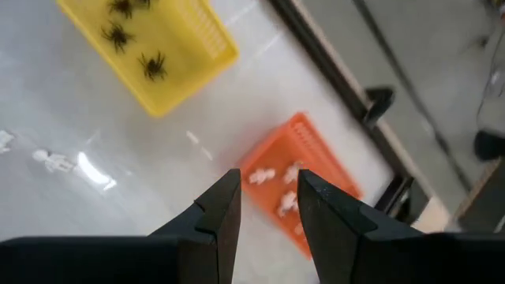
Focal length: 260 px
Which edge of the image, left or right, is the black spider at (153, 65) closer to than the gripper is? Left
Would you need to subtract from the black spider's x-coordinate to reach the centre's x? No
